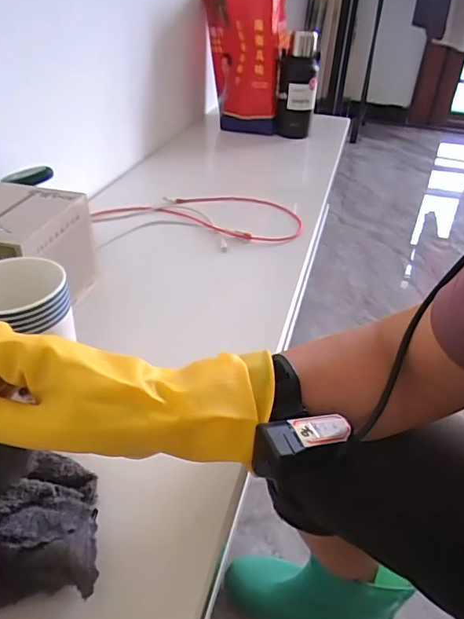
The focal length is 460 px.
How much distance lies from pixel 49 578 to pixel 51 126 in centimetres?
154.2

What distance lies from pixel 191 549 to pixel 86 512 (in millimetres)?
97

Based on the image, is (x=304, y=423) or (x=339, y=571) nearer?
(x=304, y=423)

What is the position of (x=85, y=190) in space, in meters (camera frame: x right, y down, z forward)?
(-0.557, -0.453, 1.766)

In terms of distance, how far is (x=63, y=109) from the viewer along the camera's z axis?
4.986ft

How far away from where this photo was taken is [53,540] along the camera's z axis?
311 mm

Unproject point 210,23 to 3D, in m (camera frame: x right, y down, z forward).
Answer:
(-0.061, -0.803, 1.304)

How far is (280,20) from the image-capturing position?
1232 mm

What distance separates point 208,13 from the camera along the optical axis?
129.8 centimetres

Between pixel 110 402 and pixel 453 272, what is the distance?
0.25 m

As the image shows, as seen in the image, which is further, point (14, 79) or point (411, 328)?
point (14, 79)

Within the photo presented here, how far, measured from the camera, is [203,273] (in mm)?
703

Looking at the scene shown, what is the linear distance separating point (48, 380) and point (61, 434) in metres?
0.03

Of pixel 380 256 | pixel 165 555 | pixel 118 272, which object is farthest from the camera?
pixel 380 256

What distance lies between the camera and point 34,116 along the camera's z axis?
148.9cm

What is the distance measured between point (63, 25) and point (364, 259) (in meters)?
1.14

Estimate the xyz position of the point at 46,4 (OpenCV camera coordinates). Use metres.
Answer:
(-0.468, -0.771, 1.182)

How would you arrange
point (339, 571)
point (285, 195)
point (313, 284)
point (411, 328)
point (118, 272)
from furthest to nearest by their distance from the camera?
point (313, 284) > point (285, 195) > point (118, 272) > point (339, 571) > point (411, 328)

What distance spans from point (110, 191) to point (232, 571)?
30.59 inches

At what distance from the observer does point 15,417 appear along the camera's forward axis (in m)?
0.25

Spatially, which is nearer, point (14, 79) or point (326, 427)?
point (326, 427)

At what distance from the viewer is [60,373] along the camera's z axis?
0.25 metres

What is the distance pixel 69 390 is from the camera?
0.25m
